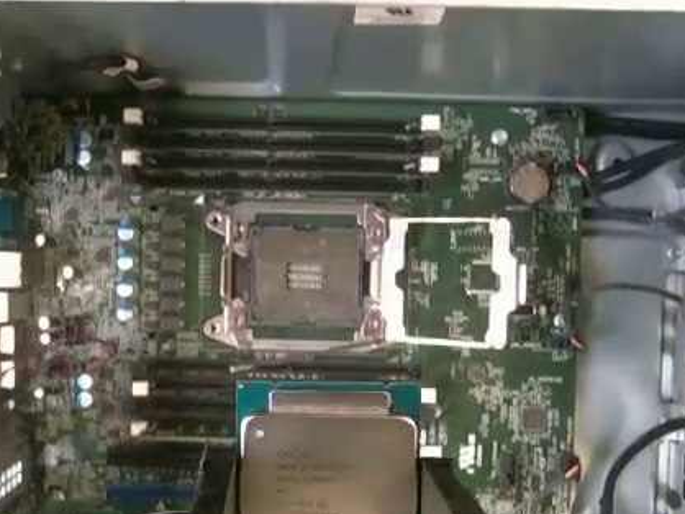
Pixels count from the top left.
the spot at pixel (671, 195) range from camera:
374 mm
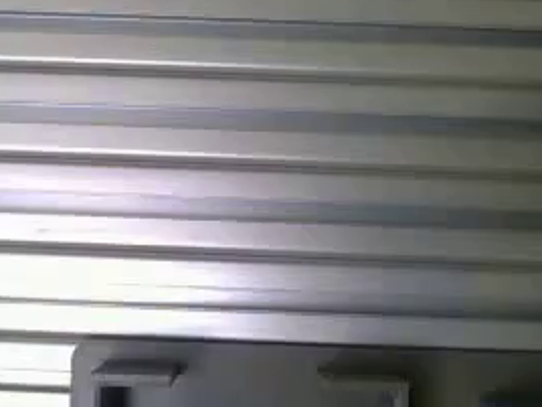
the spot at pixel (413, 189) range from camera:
361 mm
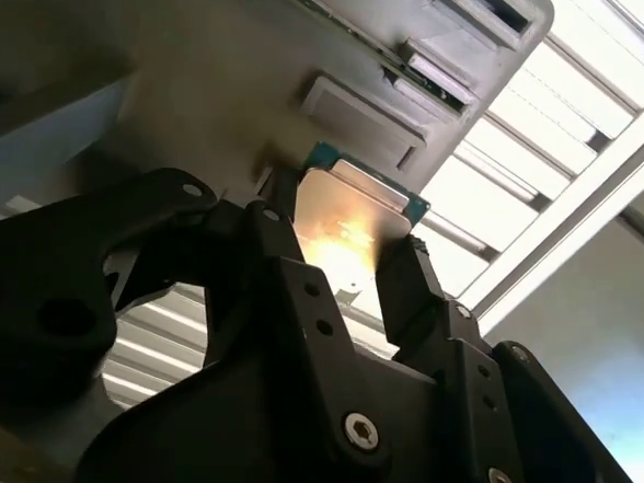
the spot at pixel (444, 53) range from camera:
184 mm
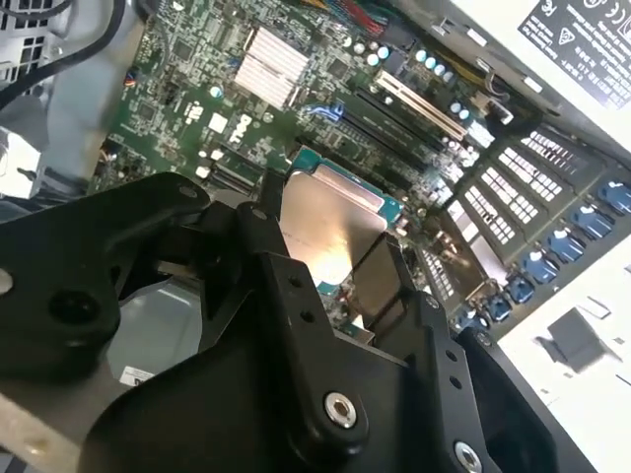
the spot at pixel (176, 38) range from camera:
290 mm
